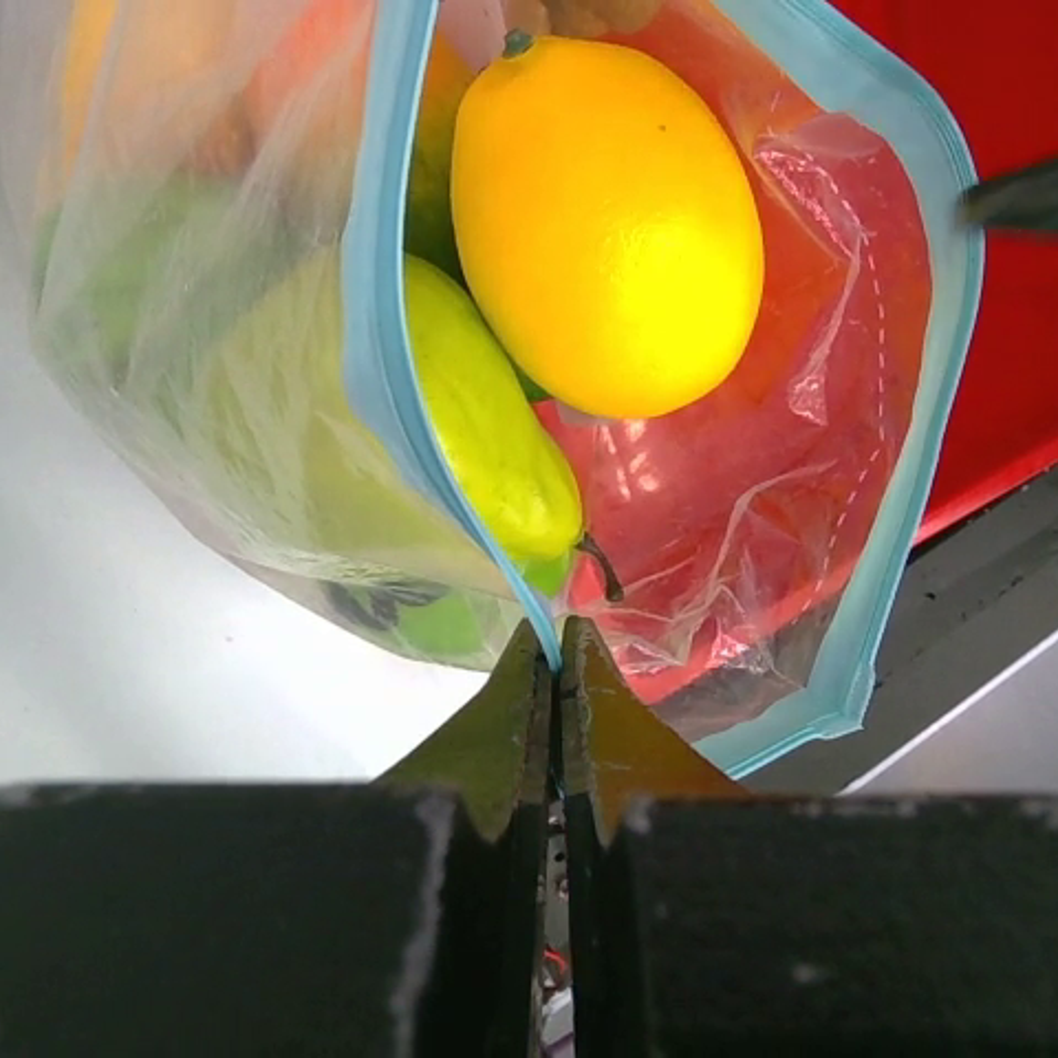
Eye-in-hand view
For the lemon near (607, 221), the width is 0.061 meters.
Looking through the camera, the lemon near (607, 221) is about 0.161 meters away.
